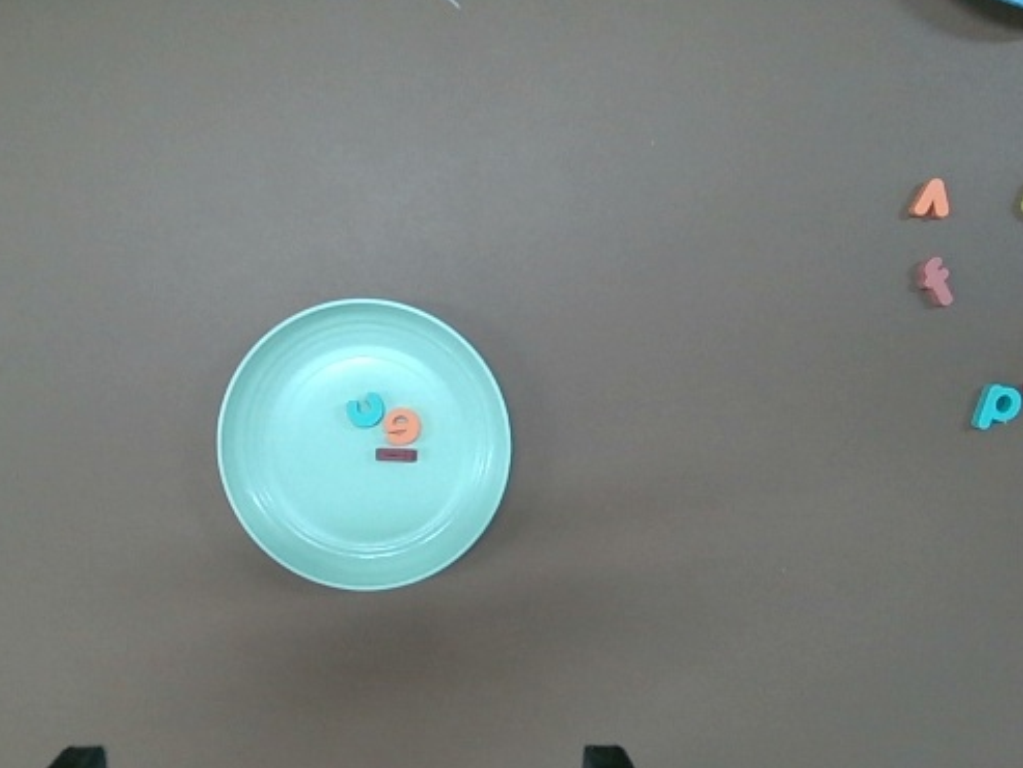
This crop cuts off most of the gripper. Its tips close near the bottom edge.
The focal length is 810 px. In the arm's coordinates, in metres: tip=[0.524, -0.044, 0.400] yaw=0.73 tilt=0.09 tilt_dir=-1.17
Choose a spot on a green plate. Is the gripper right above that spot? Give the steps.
Green plate: pixel (353, 522)
Spot straight below the gripper: (401, 448)
Offset right in the picture ≈ -0.035 m
Offset up in the picture ≈ -0.052 m
Picture right, in the arm's axes = (cos(yaw), sin(yaw)) = (cos(0.73), sin(0.73)) = (0.745, 0.667)
Picture up, in the arm's axes = (-sin(yaw), cos(yaw)) = (-0.667, 0.745)
Move = offset right × picture right + offset up × picture up = -0.035 × (0.745, 0.667) + (-0.052) × (-0.667, 0.745) = (0.009, -0.062) m
Target = tip + move = (0.524, -0.044) + (0.009, -0.062) = (0.533, -0.106) m
Distance to move = √(0.009² + (-0.062)²) = 0.063 m
Lined up (within 0.02 m)? 0.063 ≥ 0.02, so no
